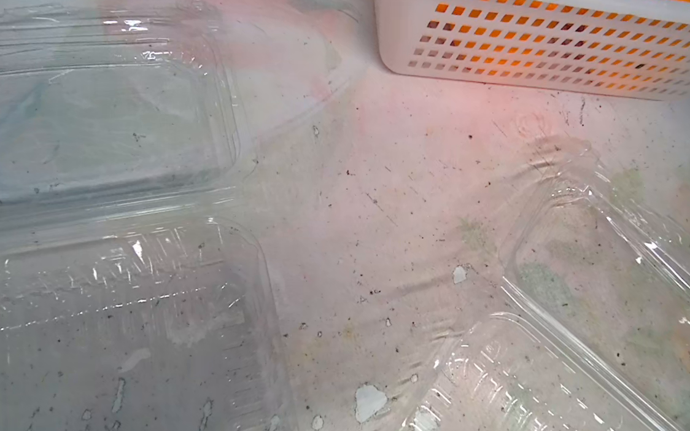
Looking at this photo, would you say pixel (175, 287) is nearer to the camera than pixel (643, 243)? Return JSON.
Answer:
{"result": true}
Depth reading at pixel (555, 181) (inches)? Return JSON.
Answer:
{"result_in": 12.2}
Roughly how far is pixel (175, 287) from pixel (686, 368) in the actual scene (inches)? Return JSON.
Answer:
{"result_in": 13.7}
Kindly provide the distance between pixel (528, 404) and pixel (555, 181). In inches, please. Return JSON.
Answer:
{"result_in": 6.3}
